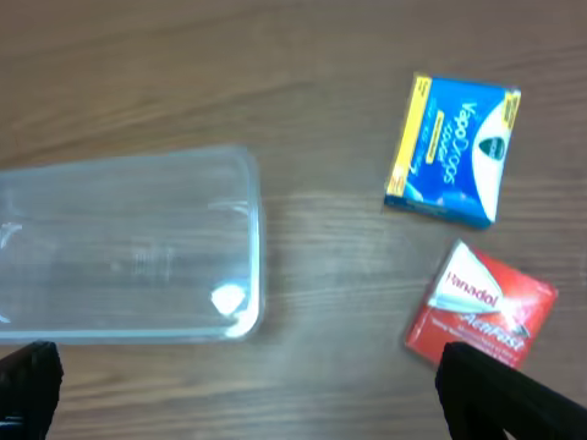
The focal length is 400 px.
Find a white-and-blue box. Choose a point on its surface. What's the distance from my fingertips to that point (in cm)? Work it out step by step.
Where the fingertips would meet: at (242, 364), depth: about 9.5 cm
White-and-blue box: at (451, 150), depth: about 31.1 cm
Forward = object depth - fingertip depth = 31.1 - 9.5 = 21.6 cm
Right of the fingertips: about 16.4 cm
Down from the fingertips: about -8.8 cm
Distance = sqrt(forward^2 + right^2 + down^2) = sqrt(21.6^2 + 16.4^2 + (-8.8)^2) = 28.5 cm
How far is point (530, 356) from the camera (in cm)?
29.1
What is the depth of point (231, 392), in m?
0.333
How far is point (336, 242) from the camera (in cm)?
34.6
